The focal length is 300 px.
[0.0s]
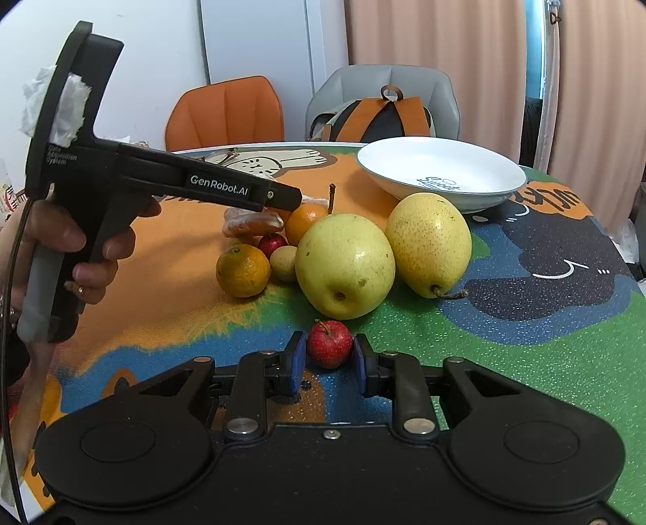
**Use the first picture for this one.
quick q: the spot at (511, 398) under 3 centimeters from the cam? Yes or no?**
no

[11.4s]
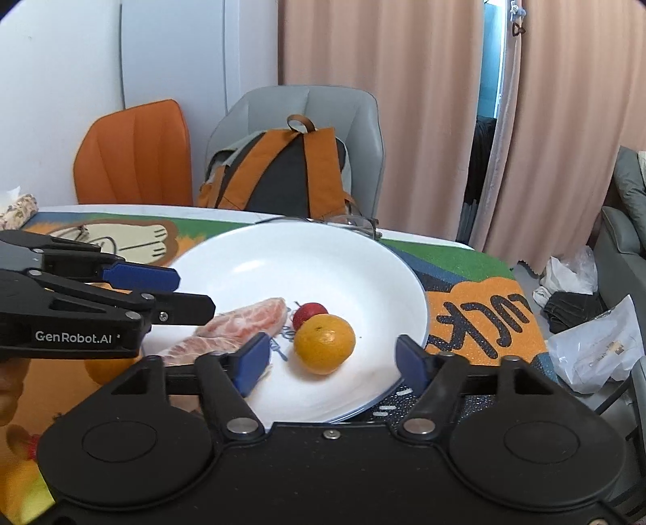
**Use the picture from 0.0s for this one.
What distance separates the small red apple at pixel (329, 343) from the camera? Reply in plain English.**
Its depth is about 13.8 centimeters.

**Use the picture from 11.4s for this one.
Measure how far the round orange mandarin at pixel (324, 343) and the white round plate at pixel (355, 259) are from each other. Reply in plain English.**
Roughly 10.6 centimeters.

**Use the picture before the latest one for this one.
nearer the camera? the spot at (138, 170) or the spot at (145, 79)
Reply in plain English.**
It's the spot at (138, 170).

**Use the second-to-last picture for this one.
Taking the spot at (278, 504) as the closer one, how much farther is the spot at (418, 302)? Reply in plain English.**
16.2 centimeters, approximately.

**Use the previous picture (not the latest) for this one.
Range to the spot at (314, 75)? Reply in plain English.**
About 97.7 centimeters.

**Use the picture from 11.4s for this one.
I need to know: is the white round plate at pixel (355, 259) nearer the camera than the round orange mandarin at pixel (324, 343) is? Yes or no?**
no

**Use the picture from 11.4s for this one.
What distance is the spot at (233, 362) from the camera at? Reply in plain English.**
Close to 9.8 centimeters.

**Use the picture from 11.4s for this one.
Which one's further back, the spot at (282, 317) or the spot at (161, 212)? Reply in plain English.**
The more distant is the spot at (161, 212).

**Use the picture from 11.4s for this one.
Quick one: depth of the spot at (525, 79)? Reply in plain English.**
Roughly 92.6 centimeters.

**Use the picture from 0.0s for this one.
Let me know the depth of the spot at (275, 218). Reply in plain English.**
The camera is 22.3 centimeters from the spot at (275, 218).

